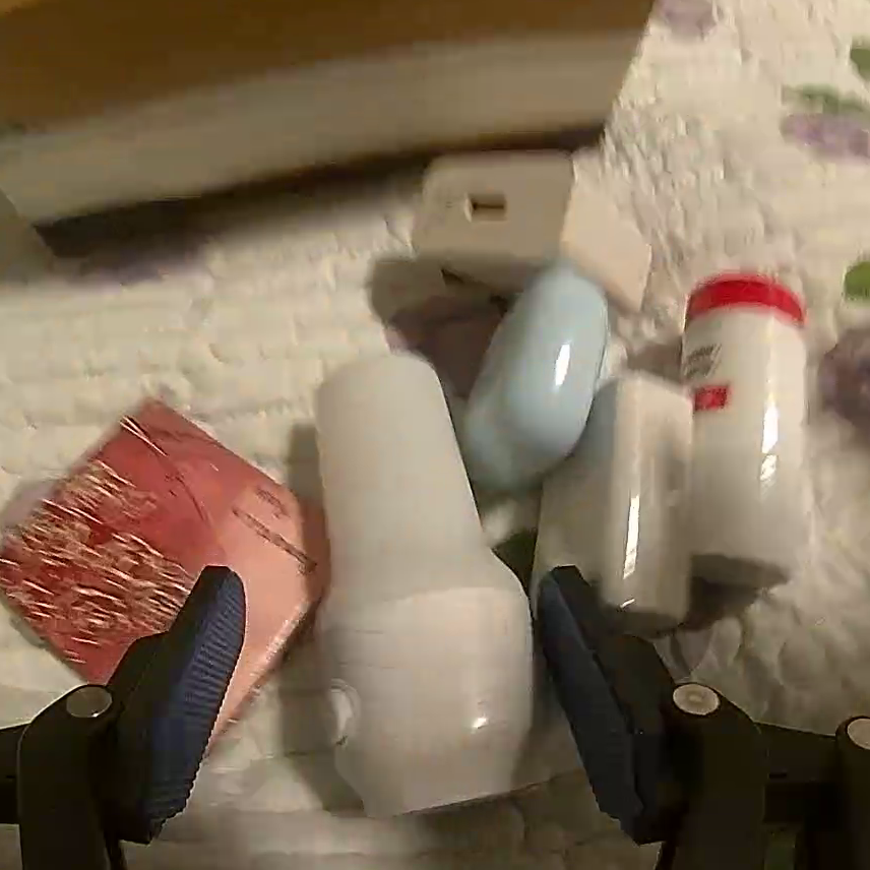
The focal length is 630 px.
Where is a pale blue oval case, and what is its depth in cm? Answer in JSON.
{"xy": [540, 386], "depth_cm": 12.7}
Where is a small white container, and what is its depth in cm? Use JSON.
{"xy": [635, 498], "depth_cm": 11.9}
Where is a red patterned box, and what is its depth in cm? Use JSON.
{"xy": [138, 539], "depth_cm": 13.5}
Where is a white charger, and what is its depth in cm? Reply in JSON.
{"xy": [492, 215], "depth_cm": 15.0}
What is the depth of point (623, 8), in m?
0.144
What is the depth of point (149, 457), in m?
0.147
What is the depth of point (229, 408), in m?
0.162
